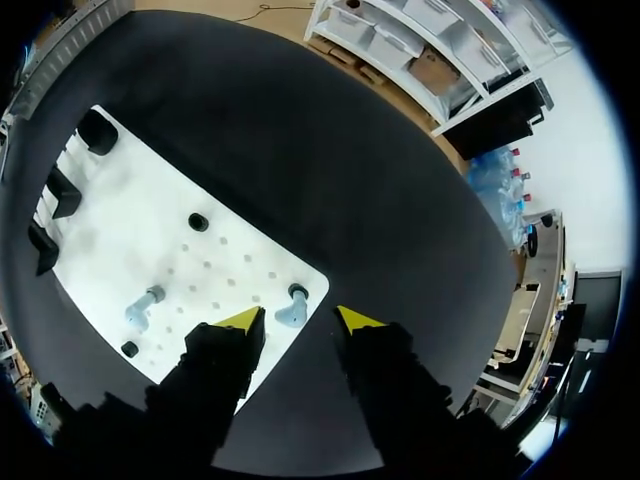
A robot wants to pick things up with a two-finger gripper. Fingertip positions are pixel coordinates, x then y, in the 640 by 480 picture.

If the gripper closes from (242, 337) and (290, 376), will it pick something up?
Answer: No

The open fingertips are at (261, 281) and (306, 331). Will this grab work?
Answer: Yes

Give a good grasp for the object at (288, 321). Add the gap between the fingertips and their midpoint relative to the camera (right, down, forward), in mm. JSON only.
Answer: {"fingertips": [[274, 280], [308, 322]], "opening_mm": 37, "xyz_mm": [-10, 45, 132]}

